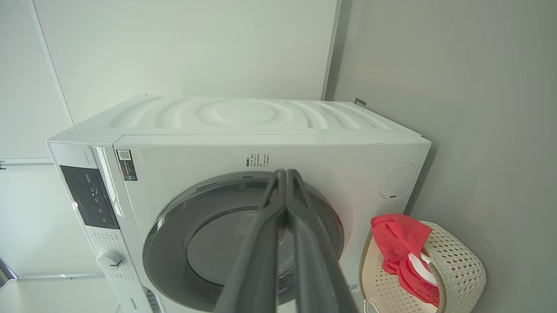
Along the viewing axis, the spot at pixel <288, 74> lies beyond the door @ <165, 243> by 416 millimetres.
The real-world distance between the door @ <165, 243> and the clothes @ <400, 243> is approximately 472 millimetres.
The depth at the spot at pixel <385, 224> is 445 millimetres.
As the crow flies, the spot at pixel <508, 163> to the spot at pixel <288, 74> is 718 millimetres.
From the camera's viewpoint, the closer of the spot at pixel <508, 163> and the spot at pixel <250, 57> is the spot at pixel <508, 163>.
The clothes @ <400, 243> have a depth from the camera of 411 millimetres.
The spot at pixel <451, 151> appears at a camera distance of 450 millimetres.
